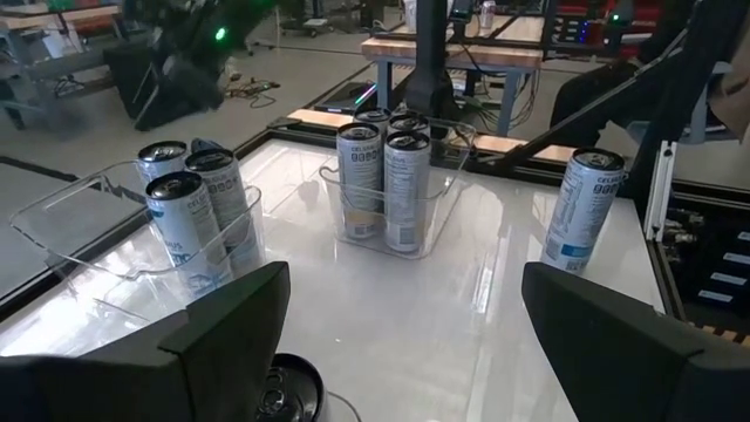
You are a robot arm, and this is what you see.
What distance is the single can @ (583, 211) from the robot's fingertips in cm? Reply in plain English.
The distance separating the single can @ (583, 211) from the fingertips is 40.2cm.

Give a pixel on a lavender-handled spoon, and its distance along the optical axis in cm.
I don't see the lavender-handled spoon anywhere in the frame.

